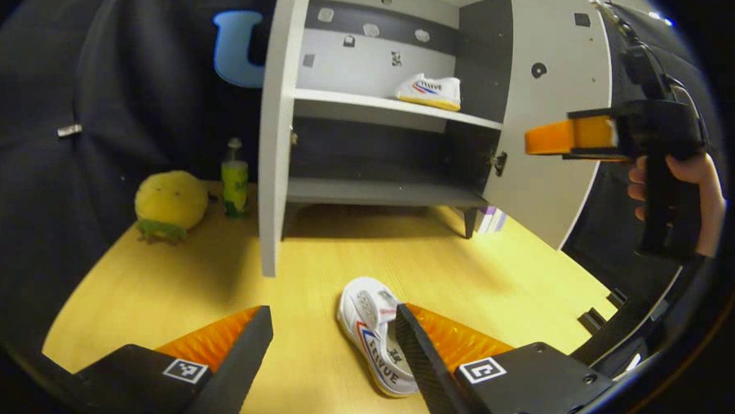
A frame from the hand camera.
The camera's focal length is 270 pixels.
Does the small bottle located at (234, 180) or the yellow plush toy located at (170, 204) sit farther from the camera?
small bottle
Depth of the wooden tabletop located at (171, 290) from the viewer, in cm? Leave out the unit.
31.0
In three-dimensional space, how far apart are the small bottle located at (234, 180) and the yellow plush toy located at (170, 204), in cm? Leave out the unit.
15.1
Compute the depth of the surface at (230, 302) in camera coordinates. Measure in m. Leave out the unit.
0.332
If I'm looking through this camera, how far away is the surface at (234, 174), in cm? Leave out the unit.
48.3
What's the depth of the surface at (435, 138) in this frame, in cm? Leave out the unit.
76.8
